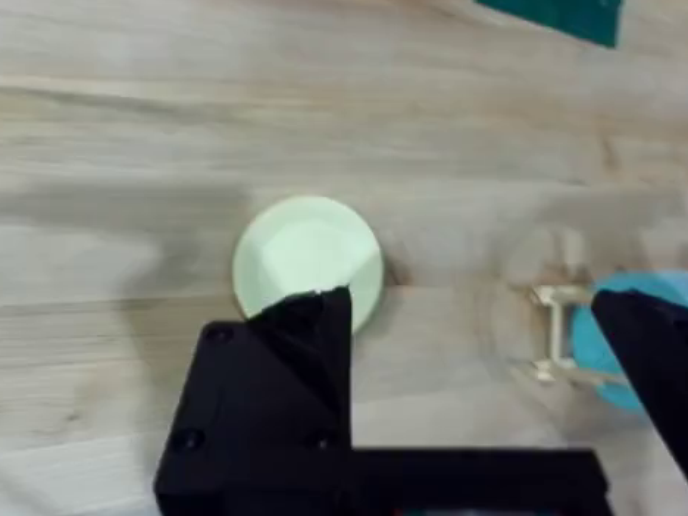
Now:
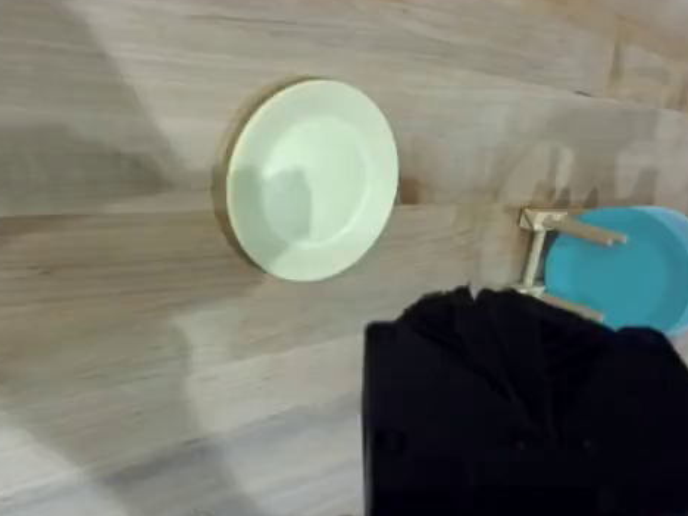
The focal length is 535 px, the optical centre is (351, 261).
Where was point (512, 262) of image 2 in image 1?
[531, 337]
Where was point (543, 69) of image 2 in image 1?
[521, 167]
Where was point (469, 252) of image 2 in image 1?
[478, 328]
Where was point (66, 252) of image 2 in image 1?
[123, 325]
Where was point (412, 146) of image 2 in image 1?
[396, 239]
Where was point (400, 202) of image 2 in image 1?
[392, 285]
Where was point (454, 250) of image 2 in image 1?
[461, 327]
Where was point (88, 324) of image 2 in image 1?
[138, 378]
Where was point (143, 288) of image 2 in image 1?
[177, 353]
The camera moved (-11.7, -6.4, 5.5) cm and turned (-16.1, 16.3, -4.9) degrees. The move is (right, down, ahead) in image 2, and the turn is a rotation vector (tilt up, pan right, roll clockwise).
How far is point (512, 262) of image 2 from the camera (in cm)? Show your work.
Match in image 1: (531, 337)
Lens distortion: small
Corrected for the turn = (531, 337) rotated by (16.1, -16.3, 4.9) degrees = (371, 193)
Shift in x = 371 - 512 = -141 px
Pixels from centre = 371 - 351 = 20 px
Depth = (focal length · move right - pixels from centre · move ahead) / shift = (535 · (-11.7) - 20 · 5.5) / (-141) = (-6259.5 - 110) / (-141) = -6369.5 / (-141) = 45.2 cm
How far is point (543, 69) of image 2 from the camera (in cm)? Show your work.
Match in image 1: (521, 167)
Lens distortion: small
Corrected for the turn = (521, 167) rotated by (16.1, -16.3, 4.9) degrees = (385, 18)
Shift in x = 385 - 543 = -158 px
Pixels from centre = 385 - 351 = 34 px
Depth = (focal length · move right - pixels from centre · move ahead) / shift = (535 · (-11.7) - 34 · 5.5) / (-158) = (-6259.5 - 187) / (-158) = -6446.5 / (-158) = 40.8 cm
